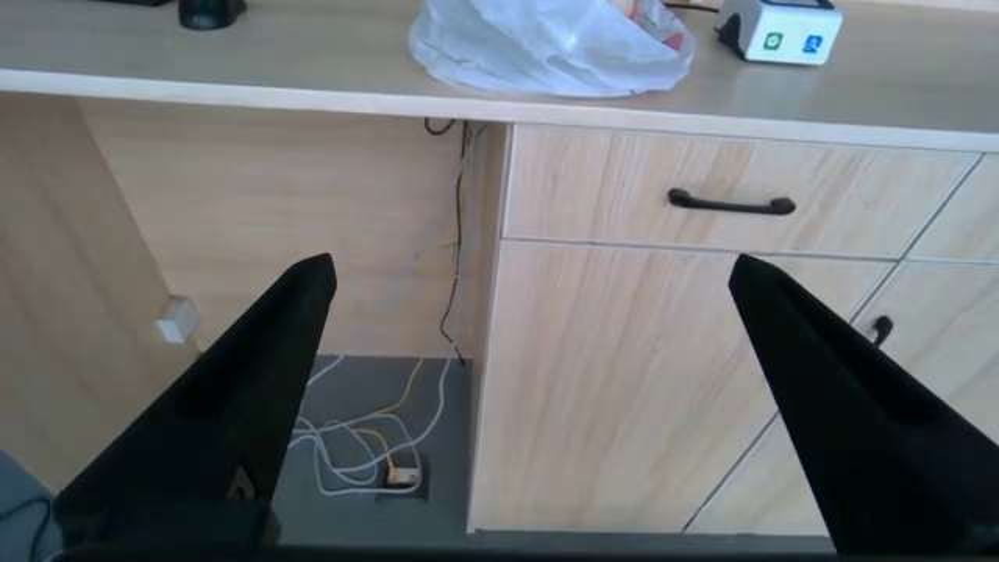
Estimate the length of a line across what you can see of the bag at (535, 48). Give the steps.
Real size ≈ 26.5 cm
Opposite edges: (411, 48), (693, 48)
Size in pixels = 693 - 411 = 282 px
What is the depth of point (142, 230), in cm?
104.6
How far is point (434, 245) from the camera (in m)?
1.09
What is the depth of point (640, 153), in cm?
46.7
